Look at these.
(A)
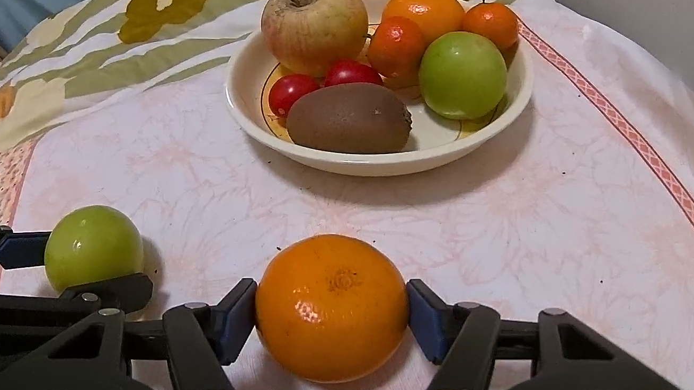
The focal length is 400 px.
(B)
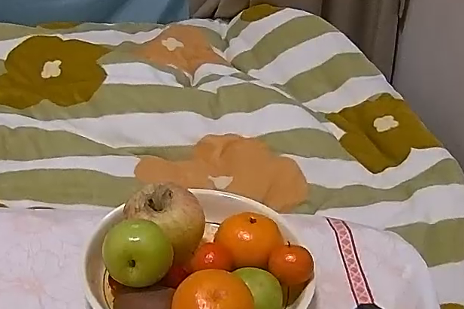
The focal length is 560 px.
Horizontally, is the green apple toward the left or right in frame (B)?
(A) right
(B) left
B
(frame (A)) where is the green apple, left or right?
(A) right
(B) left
A
